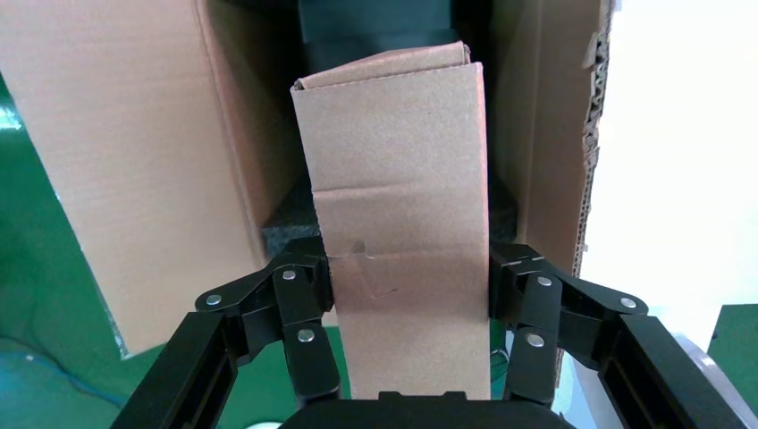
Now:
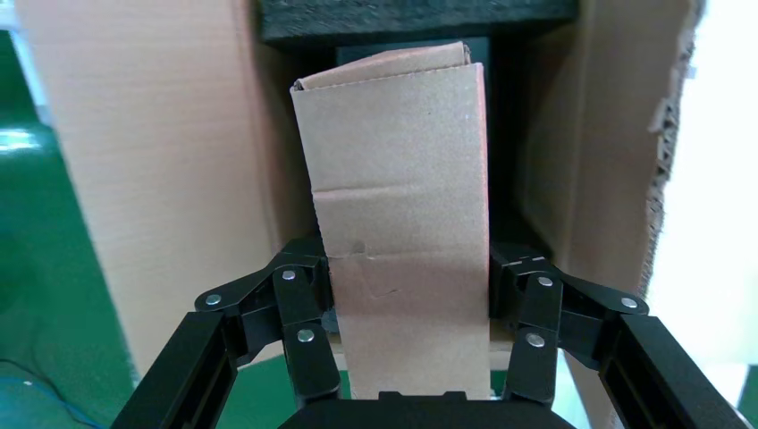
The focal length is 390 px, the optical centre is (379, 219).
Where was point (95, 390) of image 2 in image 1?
[95, 361]
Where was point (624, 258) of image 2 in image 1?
[569, 197]
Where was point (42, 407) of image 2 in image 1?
[45, 379]
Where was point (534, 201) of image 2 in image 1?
[502, 154]
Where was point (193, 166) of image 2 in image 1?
[156, 125]
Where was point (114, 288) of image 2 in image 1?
[88, 247]
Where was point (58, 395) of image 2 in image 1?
[60, 368]
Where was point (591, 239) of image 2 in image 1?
[545, 184]
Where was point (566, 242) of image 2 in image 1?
[526, 190]
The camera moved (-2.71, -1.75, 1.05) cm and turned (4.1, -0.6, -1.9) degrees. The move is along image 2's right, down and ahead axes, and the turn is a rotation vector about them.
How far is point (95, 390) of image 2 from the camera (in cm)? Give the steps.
In image 1: (95, 361)
Lens distortion: small
Corrected for the turn = (95, 361) rotated by (-4.1, 0.6, 1.9) degrees = (88, 382)
Disparity in y = 382 - 390 = -8 px, too small to triangulate
Depth ≈ 119.7 cm
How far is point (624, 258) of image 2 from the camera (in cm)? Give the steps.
In image 1: (569, 197)
Lens distortion: small
Corrected for the turn = (569, 197) rotated by (-4.1, 0.6, 1.9) degrees = (574, 231)
Disparity in x = 574 - 624 = -50 px
Pixels from centre = 574 - 379 = 195 px
Depth = (focal length · move right - pixels from centre · move ahead) / disparity = (390 · (-2.71) - 195 · 1.05) / (-50) = (-1056.9 - 204.75) / (-50) = -1261.65 / (-50) = 25.2 cm
